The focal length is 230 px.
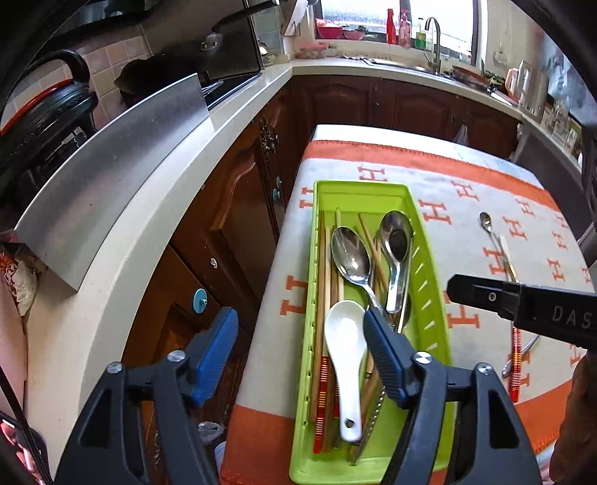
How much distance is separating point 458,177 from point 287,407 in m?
0.449

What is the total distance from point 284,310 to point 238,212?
0.913 ft

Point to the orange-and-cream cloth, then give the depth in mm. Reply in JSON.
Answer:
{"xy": [466, 194], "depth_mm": 308}

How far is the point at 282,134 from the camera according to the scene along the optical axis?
686 mm

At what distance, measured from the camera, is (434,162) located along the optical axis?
0.365m

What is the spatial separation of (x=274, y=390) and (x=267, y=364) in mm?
26

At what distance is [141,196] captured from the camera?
20.4cm

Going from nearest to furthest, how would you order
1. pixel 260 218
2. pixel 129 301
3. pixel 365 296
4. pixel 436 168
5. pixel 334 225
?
pixel 129 301, pixel 365 296, pixel 334 225, pixel 436 168, pixel 260 218

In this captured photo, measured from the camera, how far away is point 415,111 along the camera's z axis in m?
0.723

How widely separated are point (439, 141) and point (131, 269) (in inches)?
24.58

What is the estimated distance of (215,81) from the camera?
0.528 m

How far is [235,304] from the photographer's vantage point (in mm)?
443

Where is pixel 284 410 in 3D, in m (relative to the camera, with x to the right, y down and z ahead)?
(-0.011, 0.137, 0.165)

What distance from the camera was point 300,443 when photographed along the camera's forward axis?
117 millimetres

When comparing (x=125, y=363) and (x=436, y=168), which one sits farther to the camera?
(x=436, y=168)

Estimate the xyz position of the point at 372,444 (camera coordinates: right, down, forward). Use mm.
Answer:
(64, 164, 138)

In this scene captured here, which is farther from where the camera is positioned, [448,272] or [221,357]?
[448,272]

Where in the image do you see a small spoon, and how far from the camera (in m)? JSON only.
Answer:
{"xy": [485, 221], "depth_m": 0.263}

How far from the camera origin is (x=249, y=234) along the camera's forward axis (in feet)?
1.649
